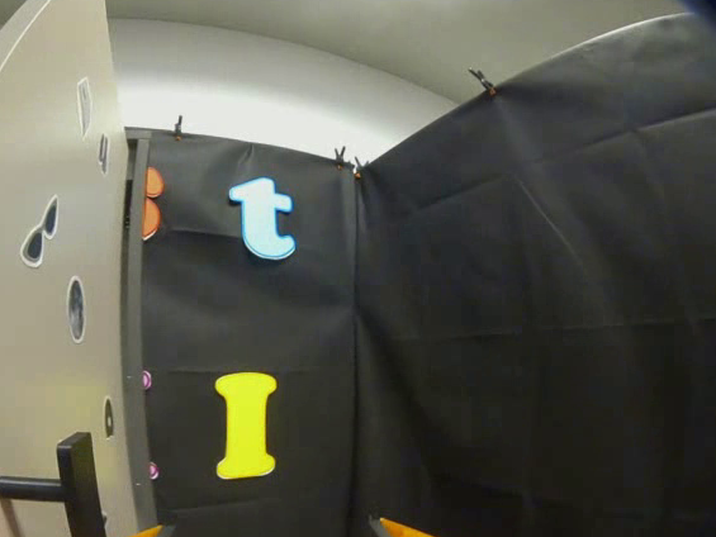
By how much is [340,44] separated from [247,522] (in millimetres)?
2049

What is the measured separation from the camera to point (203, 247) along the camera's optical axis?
3.171 ft

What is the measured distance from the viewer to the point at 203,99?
1.102 metres

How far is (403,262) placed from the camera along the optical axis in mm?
1082

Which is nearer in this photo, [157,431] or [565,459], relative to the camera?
[565,459]

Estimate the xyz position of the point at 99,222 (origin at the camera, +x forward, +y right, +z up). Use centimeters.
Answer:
(31.2, -22.7, 5.8)

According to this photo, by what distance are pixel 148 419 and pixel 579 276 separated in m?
0.945

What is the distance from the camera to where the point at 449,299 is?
92.0 cm

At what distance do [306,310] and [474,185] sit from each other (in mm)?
593

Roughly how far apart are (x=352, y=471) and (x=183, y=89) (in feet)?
4.673

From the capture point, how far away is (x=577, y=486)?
539mm

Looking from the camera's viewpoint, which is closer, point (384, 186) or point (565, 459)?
point (565, 459)

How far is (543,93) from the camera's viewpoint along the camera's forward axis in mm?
728

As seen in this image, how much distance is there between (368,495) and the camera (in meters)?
0.986

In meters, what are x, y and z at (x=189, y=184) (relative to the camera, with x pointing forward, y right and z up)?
(0.990, -0.427, 0.270)

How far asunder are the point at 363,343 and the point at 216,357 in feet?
1.441

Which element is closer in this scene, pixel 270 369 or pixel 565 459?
pixel 565 459

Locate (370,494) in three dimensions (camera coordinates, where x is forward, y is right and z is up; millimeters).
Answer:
(978, 69, -708)

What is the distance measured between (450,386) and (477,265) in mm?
308

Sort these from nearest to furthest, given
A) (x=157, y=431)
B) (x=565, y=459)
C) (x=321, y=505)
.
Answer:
1. (x=565, y=459)
2. (x=157, y=431)
3. (x=321, y=505)

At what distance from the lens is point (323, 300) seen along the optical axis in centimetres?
116.8

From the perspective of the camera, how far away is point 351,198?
1.344m

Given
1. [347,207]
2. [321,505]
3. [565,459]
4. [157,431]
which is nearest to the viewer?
[565,459]
